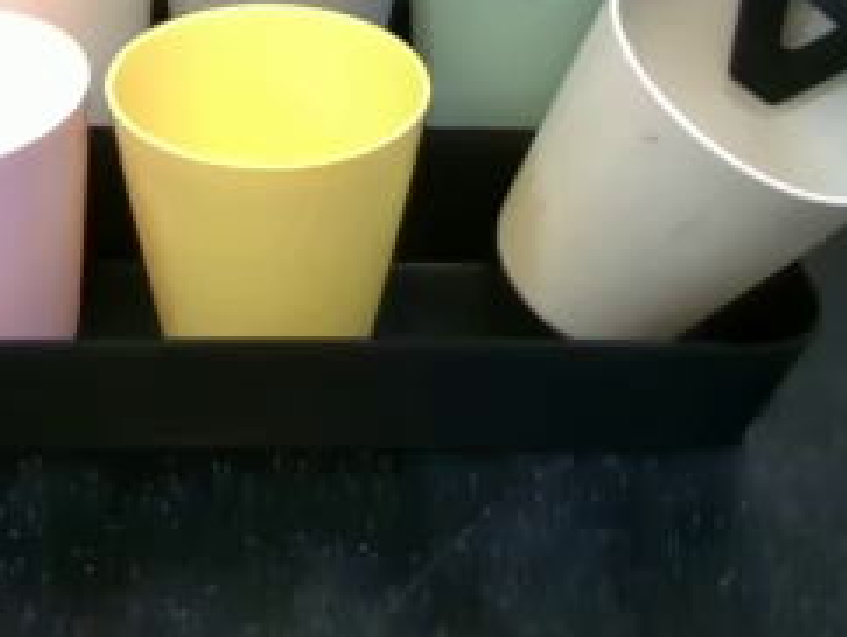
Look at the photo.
In the real scene, the white cup at (684,187) and the tray at (467,379) are separated by 2.6 inches, point to point.
The yellow cup at (271,96) has a width of 2.5 inches.
Measured from the camera, the farther of the yellow cup at (271,96) and the white cup at (684,187) is the yellow cup.
